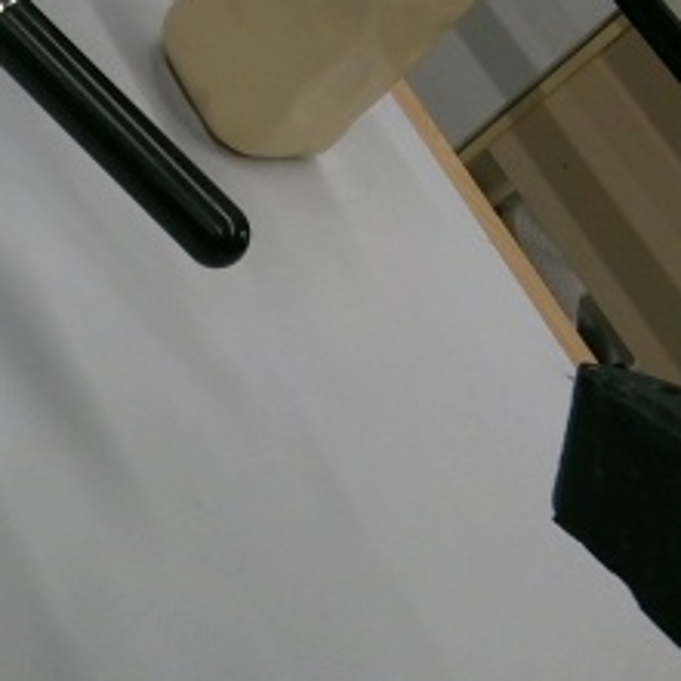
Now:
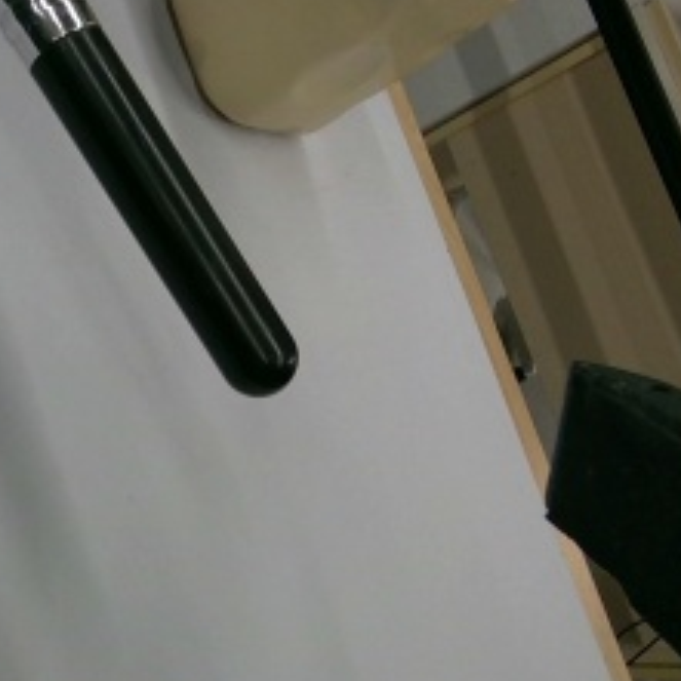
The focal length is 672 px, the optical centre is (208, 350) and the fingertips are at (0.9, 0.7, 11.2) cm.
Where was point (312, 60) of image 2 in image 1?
[305, 79]
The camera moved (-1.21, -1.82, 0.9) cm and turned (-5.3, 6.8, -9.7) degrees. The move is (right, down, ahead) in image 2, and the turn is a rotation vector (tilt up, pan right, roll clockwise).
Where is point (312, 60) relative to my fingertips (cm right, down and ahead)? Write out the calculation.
Same point in image 1: (305, 79)
Lens distortion: small
Without the rotation = (305, 79) rotated by (5.3, -6.8, 9.7) degrees = (278, 23)
Parallax in y = 23 - 60 = -37 px
Pixels from centre = 23 - 350 = -327 px
Depth = (focal length * move down - pixels from centre * move ahead) / parallax = (672 * (-1.82) - (-327) * 0.9) / (-37) = (-1223.04 - (-294.3)) / (-37) = -928.74 / (-37) = 25.1 cm
Right of the camera = (x - centre x) * depth / focal length = (312 - 208) * 25.1 / 672 = 3.9 cm
Down from the camera = (y - centre y) * depth / focal length = (60 - 350) * 25.1 / 672 = -10.8 cm
From the fingertips = (right, down, depth) - fingertips = (3.9, -10.8, 25.1) - (0.9, 0.7, 11.2) = (3.0, -11.5, 13.9) cm
Would the fingertips close on that exact spot? no
